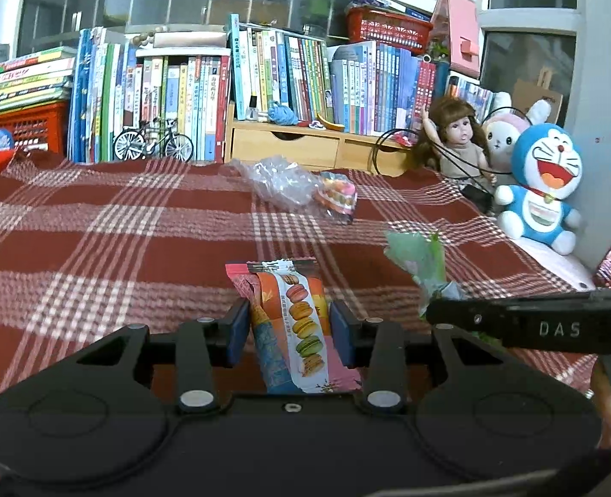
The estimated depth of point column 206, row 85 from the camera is 22.9 in.
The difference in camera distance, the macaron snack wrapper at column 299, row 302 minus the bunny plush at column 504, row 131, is -17.8 in.
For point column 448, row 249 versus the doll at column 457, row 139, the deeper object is the doll at column 457, row 139.
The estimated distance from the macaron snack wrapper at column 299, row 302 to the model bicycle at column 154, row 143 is 23.5 in.
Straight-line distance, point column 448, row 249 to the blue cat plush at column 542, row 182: 11.2 in.
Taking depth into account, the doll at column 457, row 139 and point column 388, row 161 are 6.9 in apart.
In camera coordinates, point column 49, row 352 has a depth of 6.5 in.
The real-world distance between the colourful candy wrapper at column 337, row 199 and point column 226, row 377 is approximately 11.3 in.
